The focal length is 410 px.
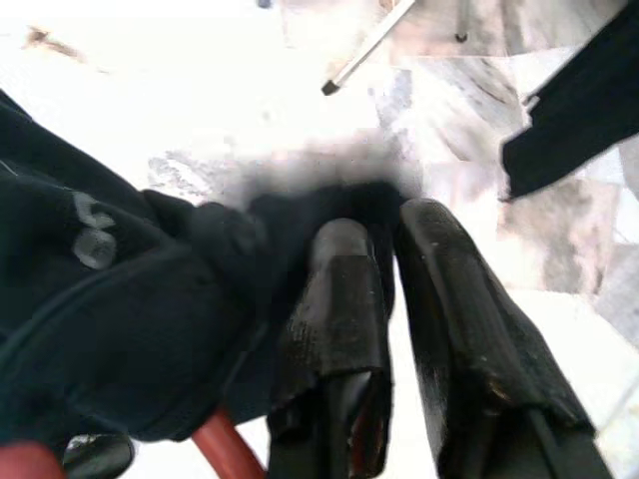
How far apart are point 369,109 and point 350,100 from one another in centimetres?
4.8

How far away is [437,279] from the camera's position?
66mm

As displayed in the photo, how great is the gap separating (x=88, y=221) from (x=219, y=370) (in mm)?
51

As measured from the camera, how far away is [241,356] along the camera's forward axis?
0.103m

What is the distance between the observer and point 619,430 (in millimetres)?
859

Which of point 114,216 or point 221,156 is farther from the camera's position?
point 221,156

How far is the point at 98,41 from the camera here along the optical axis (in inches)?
32.51

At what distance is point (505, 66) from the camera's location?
3.430 ft

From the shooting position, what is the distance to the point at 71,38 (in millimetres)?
817

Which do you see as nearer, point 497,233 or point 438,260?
point 438,260

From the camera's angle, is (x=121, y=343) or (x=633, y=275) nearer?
(x=121, y=343)

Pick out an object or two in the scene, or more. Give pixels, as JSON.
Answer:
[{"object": "red hanger", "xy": [215, 451]}]

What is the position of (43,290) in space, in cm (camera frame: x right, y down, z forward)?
(-5.7, 1.2, 8.2)

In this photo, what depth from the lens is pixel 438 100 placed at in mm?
970

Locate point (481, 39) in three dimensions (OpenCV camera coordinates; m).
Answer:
(0.427, -0.506, 1.050)

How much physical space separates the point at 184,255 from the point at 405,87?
95.1 centimetres

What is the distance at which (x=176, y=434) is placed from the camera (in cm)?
9.2

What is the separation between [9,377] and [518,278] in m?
0.965
